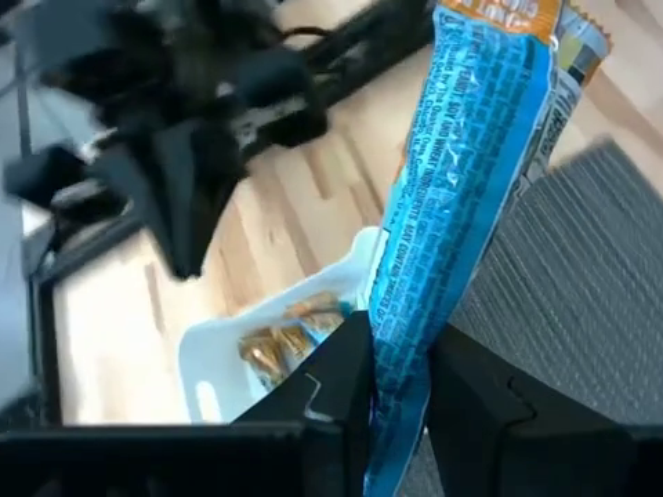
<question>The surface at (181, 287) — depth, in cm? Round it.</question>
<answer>48 centimeters.</answer>
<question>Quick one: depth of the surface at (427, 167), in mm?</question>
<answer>79 millimeters.</answer>
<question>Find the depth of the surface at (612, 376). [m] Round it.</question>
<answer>0.29 meters.</answer>
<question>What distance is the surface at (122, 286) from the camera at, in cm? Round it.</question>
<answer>52 centimeters.</answer>
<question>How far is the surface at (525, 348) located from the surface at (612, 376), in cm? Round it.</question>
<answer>6 centimeters.</answer>
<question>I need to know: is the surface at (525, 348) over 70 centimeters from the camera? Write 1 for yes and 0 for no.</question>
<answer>0</answer>
